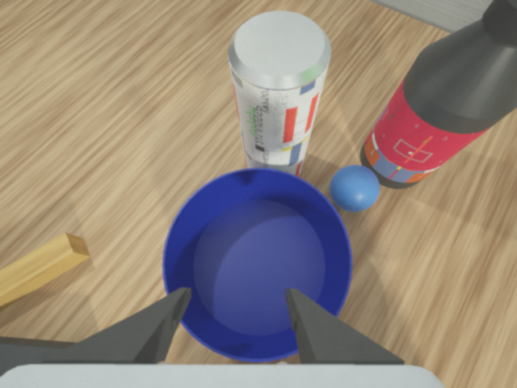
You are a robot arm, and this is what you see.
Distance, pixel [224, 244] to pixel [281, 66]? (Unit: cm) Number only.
14.8
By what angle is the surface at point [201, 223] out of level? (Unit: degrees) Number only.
78
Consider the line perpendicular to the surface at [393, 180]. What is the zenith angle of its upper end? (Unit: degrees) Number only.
89
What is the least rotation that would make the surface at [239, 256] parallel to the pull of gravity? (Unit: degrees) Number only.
90
